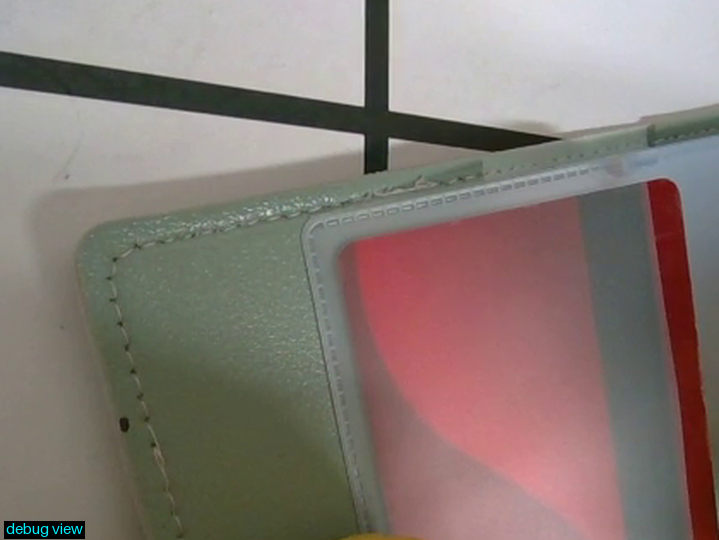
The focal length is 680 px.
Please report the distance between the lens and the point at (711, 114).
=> 0.133 metres
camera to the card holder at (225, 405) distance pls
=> 0.082 metres
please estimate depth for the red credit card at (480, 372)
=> 0.096 metres
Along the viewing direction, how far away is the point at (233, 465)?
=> 0.083 metres
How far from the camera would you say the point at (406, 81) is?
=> 0.103 metres
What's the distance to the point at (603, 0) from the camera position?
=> 0.122 metres
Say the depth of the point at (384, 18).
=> 0.102 metres
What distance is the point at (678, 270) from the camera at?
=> 0.112 metres
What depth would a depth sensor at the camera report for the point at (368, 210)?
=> 0.091 metres
